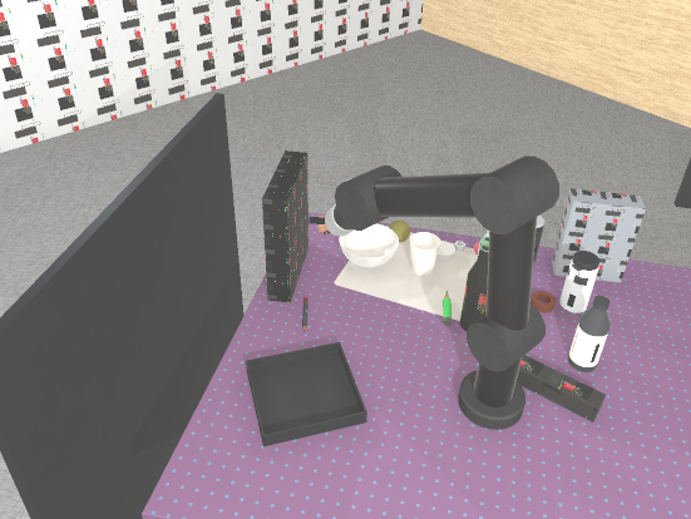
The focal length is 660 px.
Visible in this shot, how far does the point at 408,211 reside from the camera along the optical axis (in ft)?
3.771

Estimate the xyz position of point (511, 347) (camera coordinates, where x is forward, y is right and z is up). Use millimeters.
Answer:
(1108, 280, -149)

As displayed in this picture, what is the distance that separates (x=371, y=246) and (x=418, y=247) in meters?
0.128

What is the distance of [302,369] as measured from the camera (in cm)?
134.8

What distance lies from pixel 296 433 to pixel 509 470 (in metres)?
0.385

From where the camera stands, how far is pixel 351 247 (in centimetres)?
165.2

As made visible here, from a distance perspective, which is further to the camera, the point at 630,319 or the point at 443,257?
the point at 443,257

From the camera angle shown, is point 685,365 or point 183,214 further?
point 183,214

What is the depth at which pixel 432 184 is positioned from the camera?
3.611ft

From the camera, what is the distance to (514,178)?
97.2 centimetres

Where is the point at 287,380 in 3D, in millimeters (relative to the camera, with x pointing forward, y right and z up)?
(1324, -113, -238)

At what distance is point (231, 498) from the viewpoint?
1.126 metres

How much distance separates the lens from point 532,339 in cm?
114.2

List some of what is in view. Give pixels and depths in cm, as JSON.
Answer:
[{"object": "cup", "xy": [424, 257], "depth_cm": 154.7}, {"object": "bottle", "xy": [475, 288], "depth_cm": 136.5}, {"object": "box", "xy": [286, 225], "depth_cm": 137.4}, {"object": "bowl", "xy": [370, 246], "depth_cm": 166.8}]

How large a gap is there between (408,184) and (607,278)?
28.17 inches

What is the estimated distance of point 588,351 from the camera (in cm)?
132.0

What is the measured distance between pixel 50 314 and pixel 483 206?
2.349 ft

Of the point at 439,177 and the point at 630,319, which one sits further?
the point at 630,319
